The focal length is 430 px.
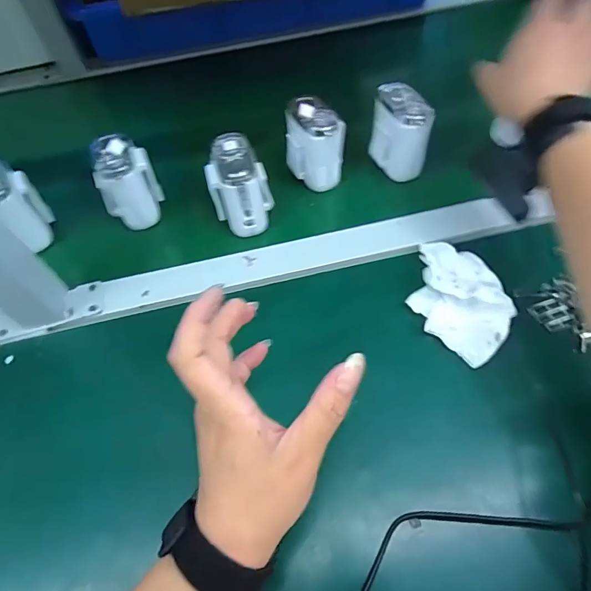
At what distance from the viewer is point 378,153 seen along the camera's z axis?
47.9 centimetres

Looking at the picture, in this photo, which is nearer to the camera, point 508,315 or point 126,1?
point 508,315

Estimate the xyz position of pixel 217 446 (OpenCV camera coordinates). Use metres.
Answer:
(-0.040, 0.078, 0.222)

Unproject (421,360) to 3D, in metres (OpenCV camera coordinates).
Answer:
(0.107, 0.055, 0.364)

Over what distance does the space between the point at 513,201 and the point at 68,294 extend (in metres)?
0.418

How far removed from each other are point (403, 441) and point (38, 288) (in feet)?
1.111

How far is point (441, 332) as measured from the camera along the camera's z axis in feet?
1.219

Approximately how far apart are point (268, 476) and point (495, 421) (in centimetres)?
20.7

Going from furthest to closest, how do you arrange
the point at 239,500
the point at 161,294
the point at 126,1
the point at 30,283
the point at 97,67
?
the point at 97,67 → the point at 126,1 → the point at 161,294 → the point at 30,283 → the point at 239,500

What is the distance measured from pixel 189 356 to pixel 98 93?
637 millimetres

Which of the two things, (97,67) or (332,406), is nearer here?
(332,406)

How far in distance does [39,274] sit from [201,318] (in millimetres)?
238

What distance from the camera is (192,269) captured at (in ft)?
1.396

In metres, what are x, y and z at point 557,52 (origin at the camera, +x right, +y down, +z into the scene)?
(0.221, -0.205, 0.361)

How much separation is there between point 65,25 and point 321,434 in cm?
66.7

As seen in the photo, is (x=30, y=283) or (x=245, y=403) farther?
(x=30, y=283)

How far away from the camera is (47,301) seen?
0.389 m

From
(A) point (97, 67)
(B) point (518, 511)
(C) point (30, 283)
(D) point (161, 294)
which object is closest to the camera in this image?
(B) point (518, 511)

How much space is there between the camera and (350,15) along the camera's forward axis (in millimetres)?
703

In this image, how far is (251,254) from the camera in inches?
17.15

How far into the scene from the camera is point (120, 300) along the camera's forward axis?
41.5 centimetres

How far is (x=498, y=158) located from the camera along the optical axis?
364mm

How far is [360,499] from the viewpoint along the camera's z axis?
315 mm
